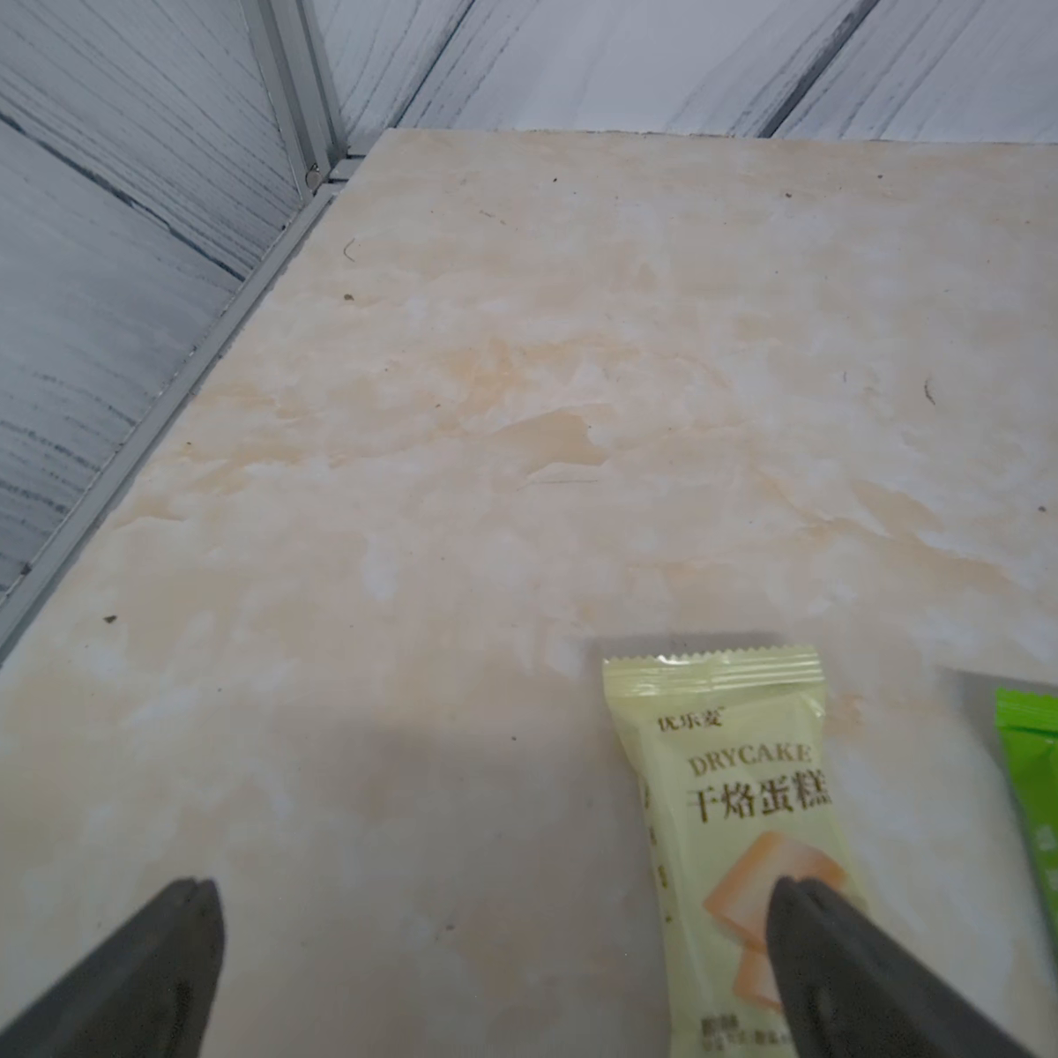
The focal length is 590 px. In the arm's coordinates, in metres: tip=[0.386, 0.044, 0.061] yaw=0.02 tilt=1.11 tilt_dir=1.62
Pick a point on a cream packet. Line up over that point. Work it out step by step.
Cream packet: pixel (732, 796)
Where the gripper would land: (484, 922)
Offset right in the picture ~ 0.057 m
Offset up in the picture ~ 0.022 m
Picture right, in the arm's axes = (cos(yaw), sin(yaw)) = (cos(0.02), sin(0.02)) = (1.000, 0.020)
Picture up, in the arm's axes = (-sin(yaw), cos(yaw)) = (-0.020, 1.000)
Move = offset right * picture right + offset up * picture up = 0.057 * (1.000, 0.020) + 0.022 * (-0.020, 1.000) = (0.057, 0.023) m
Goal = tip + move = (0.386, 0.044) + (0.057, 0.023) = (0.443, 0.067) m
Length of the move = sqrt(0.057**2 + 0.023**2) = 0.061 m
Lined up before the move (within 0.02 m)? 0.061 >= 0.02, so no
